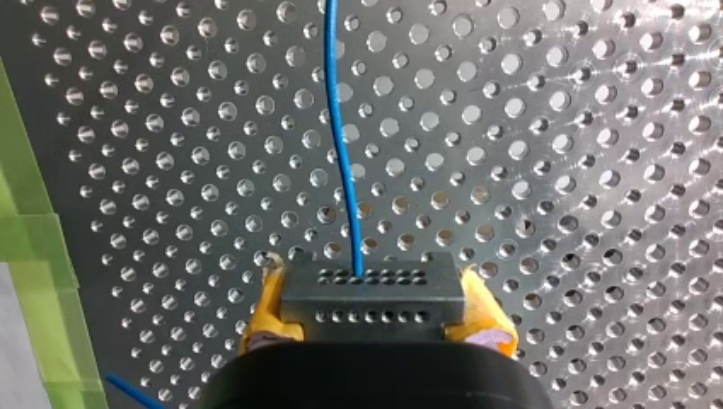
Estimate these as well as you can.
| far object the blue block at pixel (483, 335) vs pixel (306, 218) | Not in this picture |
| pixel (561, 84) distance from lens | 24 centimeters |
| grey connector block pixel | (370, 290) |
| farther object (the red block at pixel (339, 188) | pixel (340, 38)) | No red block in this image |
